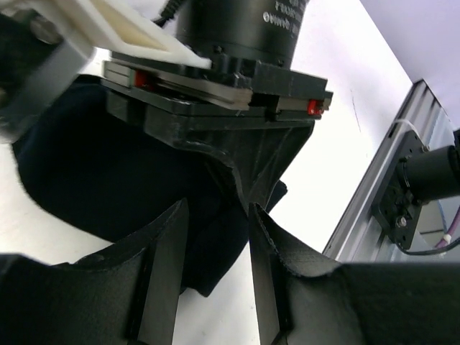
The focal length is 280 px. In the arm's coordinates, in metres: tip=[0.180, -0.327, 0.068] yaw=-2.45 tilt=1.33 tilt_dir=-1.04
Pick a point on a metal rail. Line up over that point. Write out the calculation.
Metal rail: at (365, 190)
Spot straight below the gripper: (175, 227)
Gap right in the picture ≈ 0.232 m
Gap up in the picture ≈ 0.073 m
Picture right, in the arm's axes = (cos(yaw), sin(yaw)) = (cos(-2.45), sin(-2.45)) = (-0.770, -0.638)
Picture up, in the arm's axes = (-sin(yaw), cos(yaw)) = (0.638, -0.770)
Move = gap right × picture right + gap up × picture up = 0.232 × (-0.770, -0.638) + 0.073 × (0.638, -0.770) = (-0.132, -0.204) m
Goal = tip + move = (0.180, -0.327) + (-0.132, -0.204) = (0.048, -0.531) m
Length of the move = √((-0.132)² + (-0.204)²) = 0.243 m
Lined up to begin with (within 0.02 m)? 0.243 ≥ 0.02, so no
